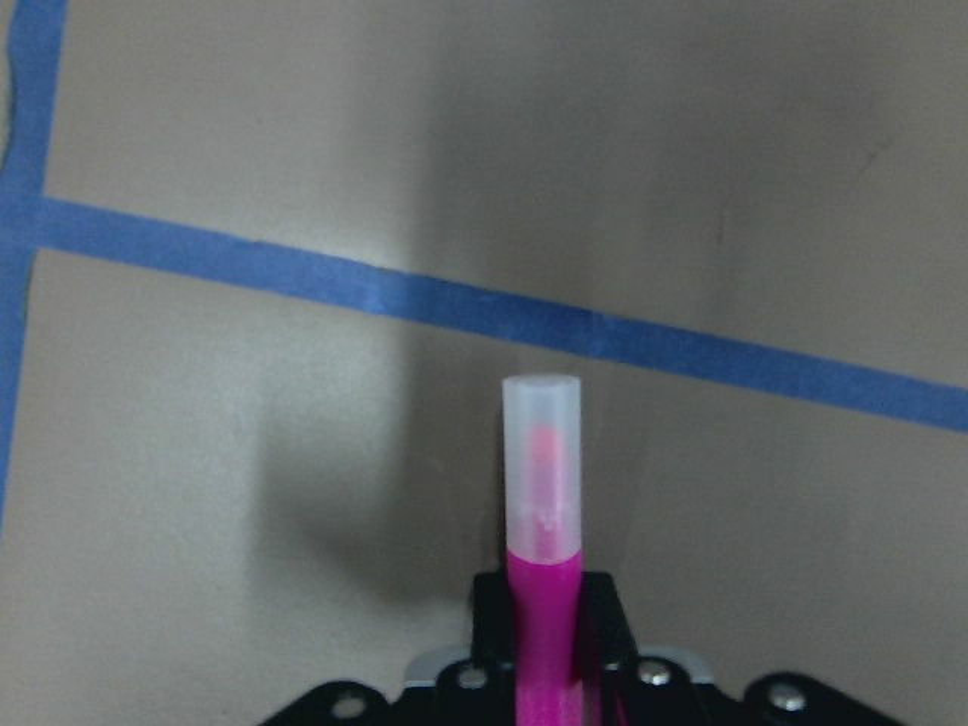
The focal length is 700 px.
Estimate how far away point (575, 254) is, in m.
0.150
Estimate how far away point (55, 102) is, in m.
0.136
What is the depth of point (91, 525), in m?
0.148
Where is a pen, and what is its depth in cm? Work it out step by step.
Pixel: (542, 404)
Endpoints: (506, 550), (579, 550)
Size in pixels = 579 - 506 = 73 px
True size: about 1.5 cm
Depth = focal length * true size / size in pixels = 700 * 1.5 / 73 = 14.4 cm
